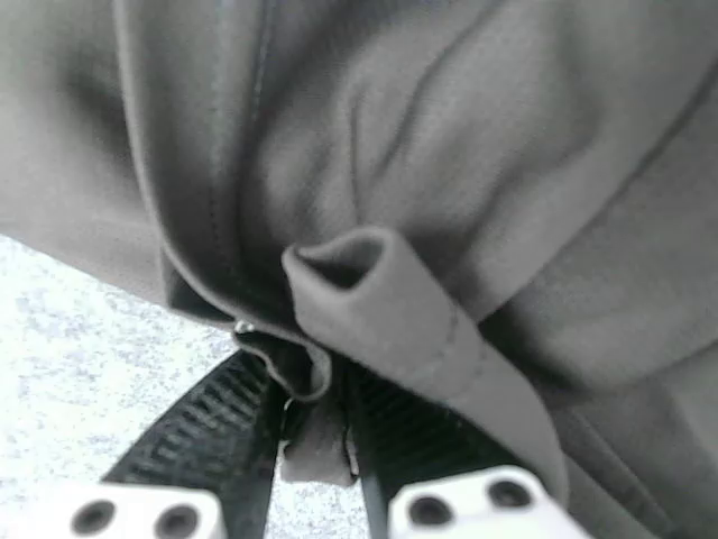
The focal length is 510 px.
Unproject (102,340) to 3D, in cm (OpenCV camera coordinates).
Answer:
(-6.1, 1.9, 12.6)

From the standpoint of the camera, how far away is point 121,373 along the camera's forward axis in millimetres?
131

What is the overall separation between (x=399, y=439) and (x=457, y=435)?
1.0cm

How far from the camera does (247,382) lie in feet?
0.343

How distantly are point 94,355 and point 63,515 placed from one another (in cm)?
6.3

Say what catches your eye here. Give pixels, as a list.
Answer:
- dark olive shirt (450, 170)

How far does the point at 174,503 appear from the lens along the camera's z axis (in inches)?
2.89

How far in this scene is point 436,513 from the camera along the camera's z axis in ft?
0.247

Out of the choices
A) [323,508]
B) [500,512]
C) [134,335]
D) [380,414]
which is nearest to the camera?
[500,512]

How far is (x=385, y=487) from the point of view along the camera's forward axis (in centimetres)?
8.1

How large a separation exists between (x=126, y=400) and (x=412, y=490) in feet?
0.300

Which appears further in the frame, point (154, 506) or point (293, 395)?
point (293, 395)

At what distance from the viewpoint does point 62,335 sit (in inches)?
4.96

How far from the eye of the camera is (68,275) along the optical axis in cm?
11.5

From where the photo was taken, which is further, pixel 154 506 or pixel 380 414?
pixel 380 414

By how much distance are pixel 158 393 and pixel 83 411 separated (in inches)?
0.95

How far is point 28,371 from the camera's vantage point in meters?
0.133

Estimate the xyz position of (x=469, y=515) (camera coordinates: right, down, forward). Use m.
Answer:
(0.016, 0.035, 0.072)
